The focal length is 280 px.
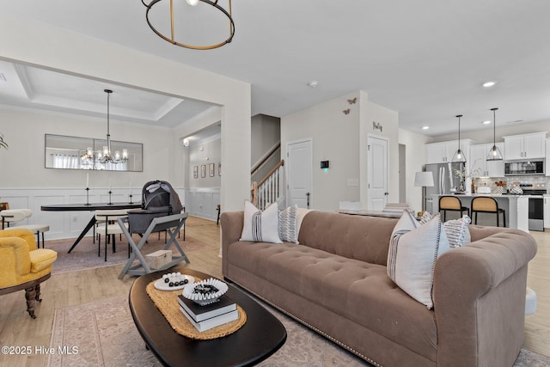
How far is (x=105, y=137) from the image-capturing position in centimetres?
640

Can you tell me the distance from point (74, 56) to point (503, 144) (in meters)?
9.65

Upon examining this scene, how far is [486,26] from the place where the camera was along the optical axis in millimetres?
2943

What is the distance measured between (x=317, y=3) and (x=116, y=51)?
2411 mm

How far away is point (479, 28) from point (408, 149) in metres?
5.74

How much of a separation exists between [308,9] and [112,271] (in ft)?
12.5

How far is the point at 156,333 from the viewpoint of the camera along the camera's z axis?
1.27 meters

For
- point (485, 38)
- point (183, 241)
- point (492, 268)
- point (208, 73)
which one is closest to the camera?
point (492, 268)

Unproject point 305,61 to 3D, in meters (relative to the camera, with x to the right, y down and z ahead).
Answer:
(0.42, -1.67, 3.77)

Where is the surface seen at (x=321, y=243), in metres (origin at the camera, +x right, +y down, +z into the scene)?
(0.47, 0.61, 2.78)

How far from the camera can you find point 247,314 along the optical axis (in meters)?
1.47

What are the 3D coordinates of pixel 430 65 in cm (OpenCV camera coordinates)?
(221, -168, 392)

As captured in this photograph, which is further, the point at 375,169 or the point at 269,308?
the point at 375,169

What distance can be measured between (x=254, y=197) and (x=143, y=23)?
3269 mm

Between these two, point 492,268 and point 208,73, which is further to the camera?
point 208,73

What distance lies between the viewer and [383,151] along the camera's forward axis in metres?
5.71

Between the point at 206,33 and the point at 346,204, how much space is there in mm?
3442

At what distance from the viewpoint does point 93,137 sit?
20.5ft

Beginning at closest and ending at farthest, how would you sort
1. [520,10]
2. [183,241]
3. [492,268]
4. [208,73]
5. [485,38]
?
[492,268], [520,10], [485,38], [208,73], [183,241]

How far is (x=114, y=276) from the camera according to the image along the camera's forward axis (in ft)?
11.0

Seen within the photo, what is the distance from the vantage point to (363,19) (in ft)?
9.30

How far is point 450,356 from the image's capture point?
1.29 m

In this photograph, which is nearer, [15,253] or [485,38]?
[15,253]
